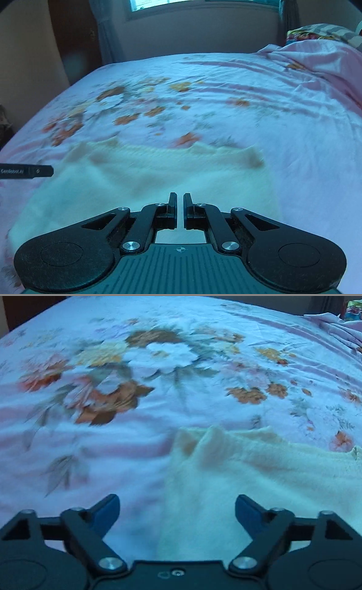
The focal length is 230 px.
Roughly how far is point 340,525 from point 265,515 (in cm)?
3.9

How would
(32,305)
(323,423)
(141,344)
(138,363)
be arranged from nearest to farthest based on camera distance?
(323,423)
(138,363)
(141,344)
(32,305)

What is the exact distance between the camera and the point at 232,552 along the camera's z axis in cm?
16.7

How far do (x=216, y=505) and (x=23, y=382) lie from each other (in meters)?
0.379

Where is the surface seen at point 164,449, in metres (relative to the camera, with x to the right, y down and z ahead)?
(-0.018, 0.007, 0.248)

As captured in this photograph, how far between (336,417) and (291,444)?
0.473 feet

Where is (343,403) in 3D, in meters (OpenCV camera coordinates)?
(0.311, -0.075, 0.350)

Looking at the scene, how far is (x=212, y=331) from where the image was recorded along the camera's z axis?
508 millimetres

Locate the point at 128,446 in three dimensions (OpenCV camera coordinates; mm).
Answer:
(-58, 4, 248)

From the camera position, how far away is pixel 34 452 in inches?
9.18

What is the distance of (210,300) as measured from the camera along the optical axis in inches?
32.75

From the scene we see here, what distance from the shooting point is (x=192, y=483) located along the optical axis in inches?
8.17

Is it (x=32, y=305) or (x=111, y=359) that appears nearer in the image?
(x=111, y=359)

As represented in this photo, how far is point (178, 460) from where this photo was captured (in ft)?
0.733

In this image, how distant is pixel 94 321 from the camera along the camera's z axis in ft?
1.803

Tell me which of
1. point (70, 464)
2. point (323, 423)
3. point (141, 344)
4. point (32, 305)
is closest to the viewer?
point (70, 464)

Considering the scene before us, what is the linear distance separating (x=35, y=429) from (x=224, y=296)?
161.3 centimetres

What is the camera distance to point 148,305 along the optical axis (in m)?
0.701

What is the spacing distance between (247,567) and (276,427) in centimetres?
25.7

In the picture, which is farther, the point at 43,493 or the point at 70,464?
the point at 70,464

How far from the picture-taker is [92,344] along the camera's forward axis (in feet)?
1.425

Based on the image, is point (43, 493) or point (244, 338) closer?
point (43, 493)

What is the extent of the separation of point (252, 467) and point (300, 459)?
2.67 inches
